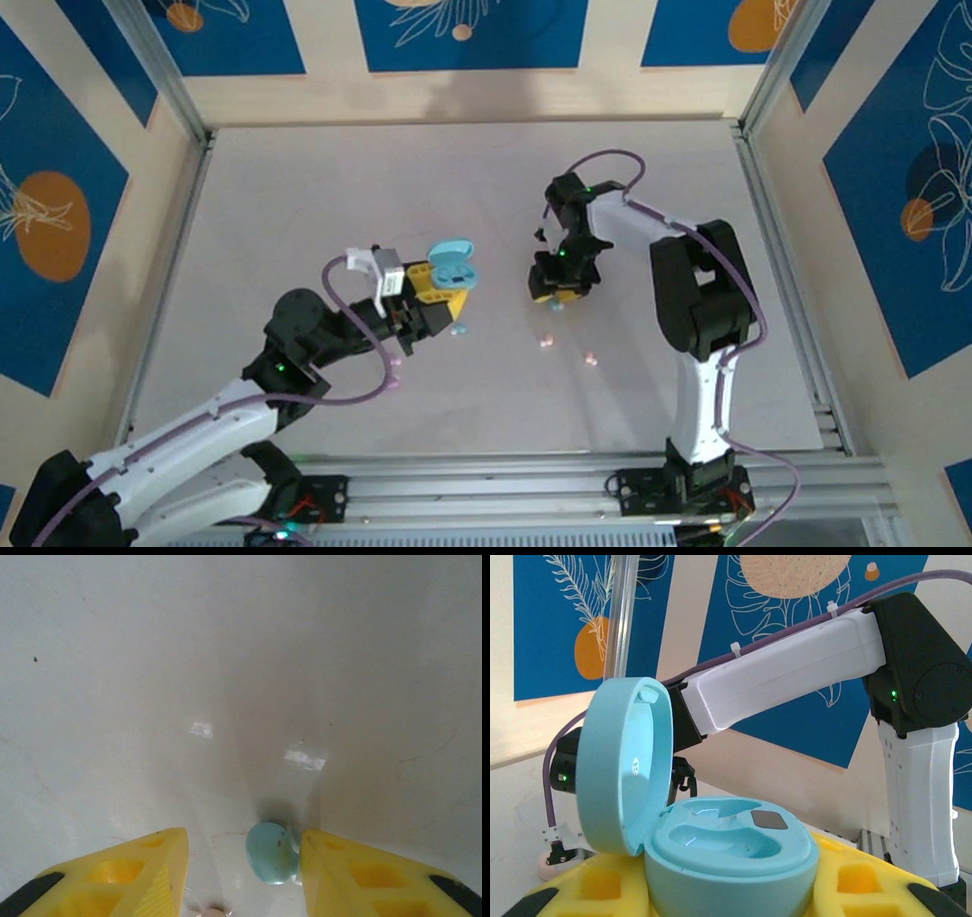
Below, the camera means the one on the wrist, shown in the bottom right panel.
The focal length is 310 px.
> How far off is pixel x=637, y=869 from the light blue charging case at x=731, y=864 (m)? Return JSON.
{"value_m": 0.026}
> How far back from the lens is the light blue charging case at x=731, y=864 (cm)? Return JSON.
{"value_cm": 6.4}
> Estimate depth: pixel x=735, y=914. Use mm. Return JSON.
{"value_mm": 62}
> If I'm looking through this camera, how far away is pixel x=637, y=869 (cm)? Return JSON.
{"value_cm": 7.5}
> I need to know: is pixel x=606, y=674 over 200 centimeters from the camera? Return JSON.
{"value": false}
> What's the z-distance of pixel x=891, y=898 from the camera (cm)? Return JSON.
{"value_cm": 6.2}
